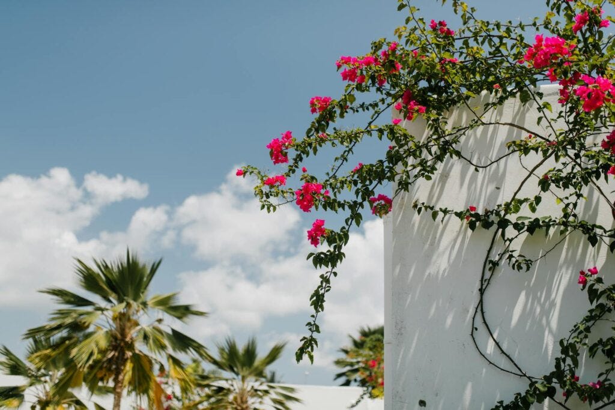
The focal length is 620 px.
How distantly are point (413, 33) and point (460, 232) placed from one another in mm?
1402

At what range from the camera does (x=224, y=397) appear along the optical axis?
32.2 ft

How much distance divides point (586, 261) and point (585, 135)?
824 mm

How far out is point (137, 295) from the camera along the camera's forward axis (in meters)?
8.19

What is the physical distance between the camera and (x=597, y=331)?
12.6 ft

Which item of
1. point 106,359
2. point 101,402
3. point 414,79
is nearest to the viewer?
point 414,79

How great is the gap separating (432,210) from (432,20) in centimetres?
135

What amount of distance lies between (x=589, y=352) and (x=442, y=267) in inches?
39.3

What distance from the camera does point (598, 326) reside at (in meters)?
3.86

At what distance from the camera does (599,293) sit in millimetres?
3795

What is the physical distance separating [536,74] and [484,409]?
218 cm

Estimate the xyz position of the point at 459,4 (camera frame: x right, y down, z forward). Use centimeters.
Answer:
(106, -140, 433)

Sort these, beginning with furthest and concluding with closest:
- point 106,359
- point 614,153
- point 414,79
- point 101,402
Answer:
point 101,402 → point 106,359 → point 414,79 → point 614,153

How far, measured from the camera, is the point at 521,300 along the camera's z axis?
397cm

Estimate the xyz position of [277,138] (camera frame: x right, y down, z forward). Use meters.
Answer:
(-0.21, -0.47, 4.36)

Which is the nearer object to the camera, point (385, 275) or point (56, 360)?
point (385, 275)

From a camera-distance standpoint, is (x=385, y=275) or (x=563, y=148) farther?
(x=385, y=275)

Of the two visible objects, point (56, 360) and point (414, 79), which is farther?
point (56, 360)

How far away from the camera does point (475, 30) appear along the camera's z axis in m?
4.30

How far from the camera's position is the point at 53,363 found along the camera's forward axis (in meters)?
8.55

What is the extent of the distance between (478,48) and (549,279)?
1.63m

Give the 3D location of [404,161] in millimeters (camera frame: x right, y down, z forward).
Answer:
(643, -291, 4109)

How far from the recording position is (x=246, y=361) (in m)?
10.2
